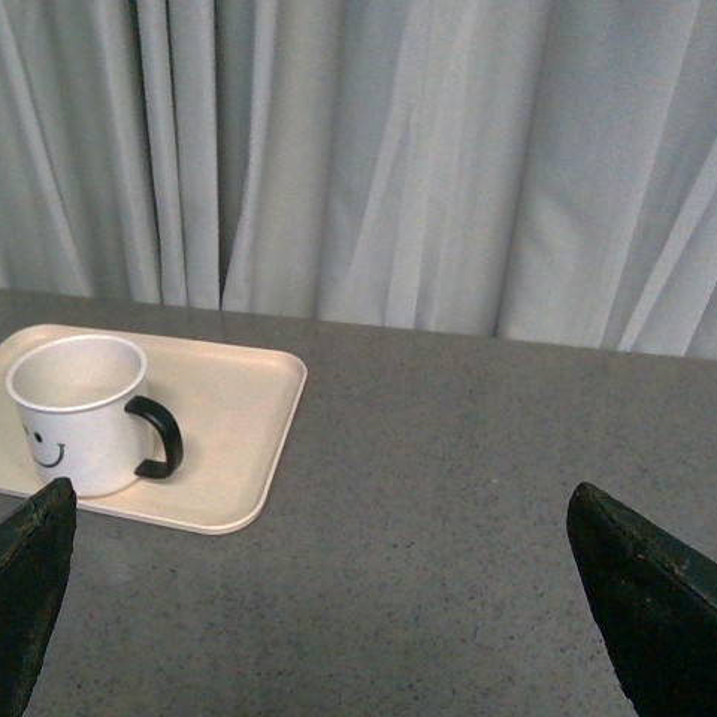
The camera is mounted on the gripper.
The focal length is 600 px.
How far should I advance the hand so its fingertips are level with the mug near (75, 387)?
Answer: 30.8 cm.
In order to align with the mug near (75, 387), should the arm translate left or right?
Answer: Left.
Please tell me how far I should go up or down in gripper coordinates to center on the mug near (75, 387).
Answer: Down by 17.2 cm.
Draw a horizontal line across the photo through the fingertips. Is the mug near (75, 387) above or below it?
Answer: Above.
